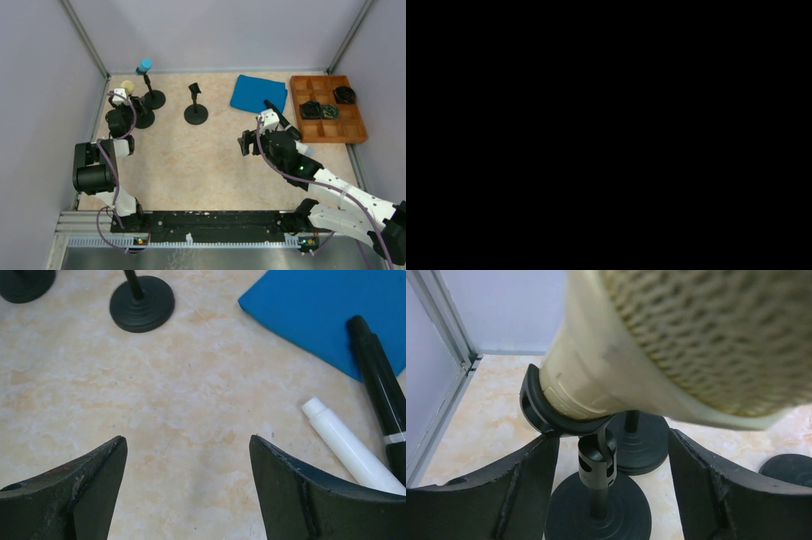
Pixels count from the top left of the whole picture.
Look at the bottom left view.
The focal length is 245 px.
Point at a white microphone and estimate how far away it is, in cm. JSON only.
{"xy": [350, 449], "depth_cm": 27.9}
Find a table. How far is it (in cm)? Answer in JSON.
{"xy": [181, 383], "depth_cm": 36.1}
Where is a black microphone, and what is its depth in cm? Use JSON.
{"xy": [384, 393], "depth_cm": 29.0}
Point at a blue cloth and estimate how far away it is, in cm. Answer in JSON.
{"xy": [321, 308], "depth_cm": 35.7}
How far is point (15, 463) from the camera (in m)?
0.341
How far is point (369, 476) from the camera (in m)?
0.266
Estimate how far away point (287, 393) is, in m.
0.341
